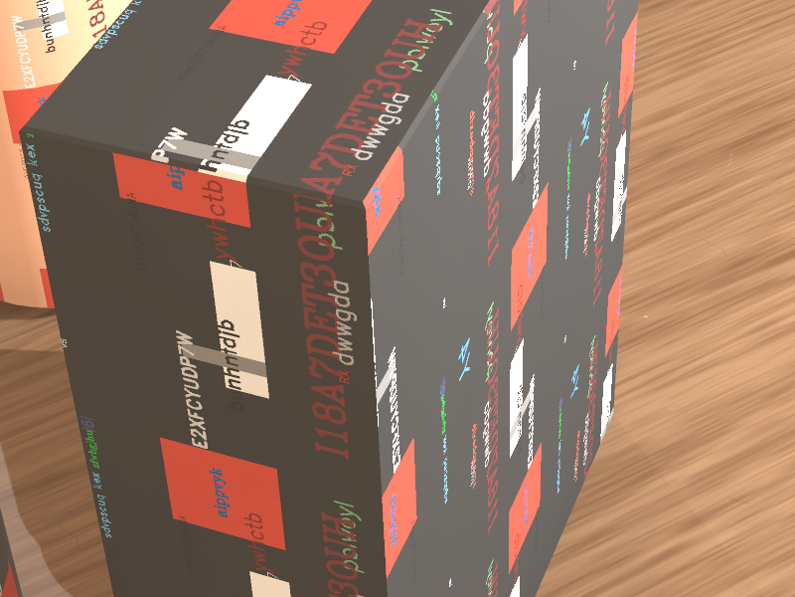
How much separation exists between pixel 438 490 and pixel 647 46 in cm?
34.2

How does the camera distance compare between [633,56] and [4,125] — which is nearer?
[633,56]

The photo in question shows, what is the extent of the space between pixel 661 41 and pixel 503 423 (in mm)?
302

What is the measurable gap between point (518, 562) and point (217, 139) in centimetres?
19.2

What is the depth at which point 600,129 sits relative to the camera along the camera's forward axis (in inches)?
17.90

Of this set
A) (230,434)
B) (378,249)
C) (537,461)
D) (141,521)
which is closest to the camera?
(378,249)

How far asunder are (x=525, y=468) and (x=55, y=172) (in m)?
0.172

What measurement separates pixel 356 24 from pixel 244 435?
0.254 feet

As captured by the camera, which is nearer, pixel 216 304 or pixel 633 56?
pixel 216 304

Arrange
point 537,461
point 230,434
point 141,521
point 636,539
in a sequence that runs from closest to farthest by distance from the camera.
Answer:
point 230,434 → point 141,521 → point 537,461 → point 636,539

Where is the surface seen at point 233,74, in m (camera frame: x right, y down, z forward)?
(-0.028, -0.039, 0.332)

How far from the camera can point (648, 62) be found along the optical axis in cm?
68.6

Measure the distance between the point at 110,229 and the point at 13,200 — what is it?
0.791 feet

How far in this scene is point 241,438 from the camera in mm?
354

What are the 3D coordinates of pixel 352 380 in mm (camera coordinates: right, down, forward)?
(-8, 14, 332)

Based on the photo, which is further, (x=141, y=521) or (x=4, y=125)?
(x=4, y=125)

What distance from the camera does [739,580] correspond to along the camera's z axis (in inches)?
20.07

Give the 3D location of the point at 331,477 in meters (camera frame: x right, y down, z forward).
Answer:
(-0.012, 0.033, 0.352)

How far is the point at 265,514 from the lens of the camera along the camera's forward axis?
0.366 metres

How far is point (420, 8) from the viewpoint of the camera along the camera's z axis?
34.5cm

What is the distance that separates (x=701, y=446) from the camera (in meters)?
0.546

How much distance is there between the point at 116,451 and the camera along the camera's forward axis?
371mm

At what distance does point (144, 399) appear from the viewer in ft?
1.173
